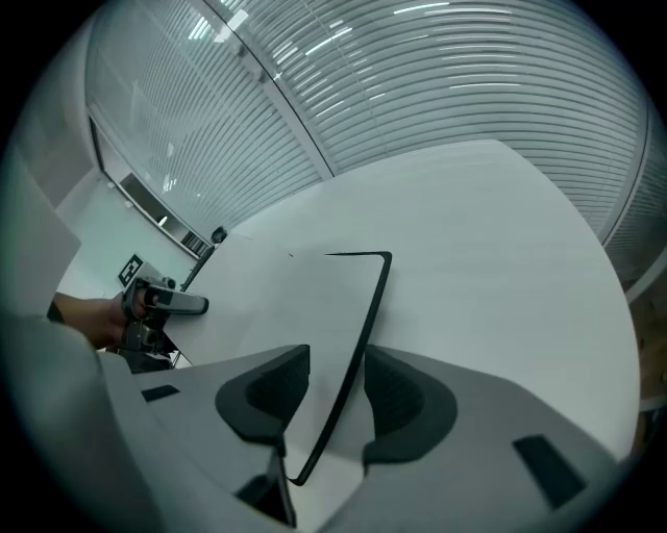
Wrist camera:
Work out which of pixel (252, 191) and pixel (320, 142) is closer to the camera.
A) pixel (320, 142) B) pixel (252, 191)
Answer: A
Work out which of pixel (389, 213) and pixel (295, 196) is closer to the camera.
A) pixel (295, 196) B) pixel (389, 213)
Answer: B
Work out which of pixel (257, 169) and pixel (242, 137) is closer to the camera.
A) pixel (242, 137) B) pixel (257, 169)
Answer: A
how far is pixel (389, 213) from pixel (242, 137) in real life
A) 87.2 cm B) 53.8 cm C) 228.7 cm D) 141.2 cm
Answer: B
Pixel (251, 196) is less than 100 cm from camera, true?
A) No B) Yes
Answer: B
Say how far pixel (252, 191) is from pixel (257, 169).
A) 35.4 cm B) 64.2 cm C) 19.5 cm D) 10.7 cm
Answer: D
